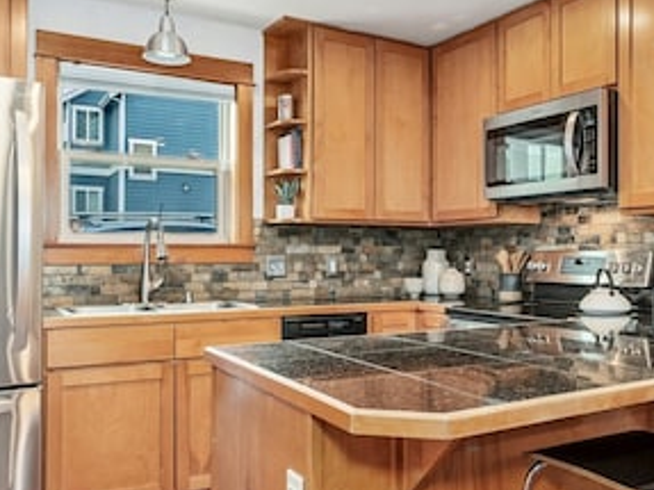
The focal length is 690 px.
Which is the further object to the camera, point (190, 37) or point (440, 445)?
point (190, 37)

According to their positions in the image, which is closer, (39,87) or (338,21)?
(39,87)

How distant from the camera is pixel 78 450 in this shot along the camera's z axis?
298 centimetres

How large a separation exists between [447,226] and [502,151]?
80cm

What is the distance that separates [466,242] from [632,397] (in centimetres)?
303

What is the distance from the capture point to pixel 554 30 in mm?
3150

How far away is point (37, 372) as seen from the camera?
262 centimetres

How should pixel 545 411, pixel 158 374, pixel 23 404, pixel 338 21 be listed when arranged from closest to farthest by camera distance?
pixel 545 411, pixel 23 404, pixel 158 374, pixel 338 21

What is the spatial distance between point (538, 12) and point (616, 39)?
0.53 metres

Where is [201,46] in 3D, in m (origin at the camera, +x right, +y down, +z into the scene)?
(-0.65, -1.06, 3.78)

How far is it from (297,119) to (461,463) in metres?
2.56

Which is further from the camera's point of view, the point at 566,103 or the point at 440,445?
the point at 566,103

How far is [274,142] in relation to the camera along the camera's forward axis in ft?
13.0

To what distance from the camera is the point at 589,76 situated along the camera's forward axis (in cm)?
297

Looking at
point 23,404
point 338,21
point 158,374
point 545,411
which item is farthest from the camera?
point 338,21

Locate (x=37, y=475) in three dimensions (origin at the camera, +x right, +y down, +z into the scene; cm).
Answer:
(-103, 83, 262)

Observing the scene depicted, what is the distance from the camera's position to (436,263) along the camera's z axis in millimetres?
4239

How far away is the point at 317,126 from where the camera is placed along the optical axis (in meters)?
3.73

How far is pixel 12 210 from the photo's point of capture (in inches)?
100

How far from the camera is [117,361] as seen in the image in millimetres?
3032

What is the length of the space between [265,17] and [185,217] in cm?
114

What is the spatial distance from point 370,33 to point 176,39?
3.92 ft

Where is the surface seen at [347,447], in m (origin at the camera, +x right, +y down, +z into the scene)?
(0.05, 0.40, 1.38)
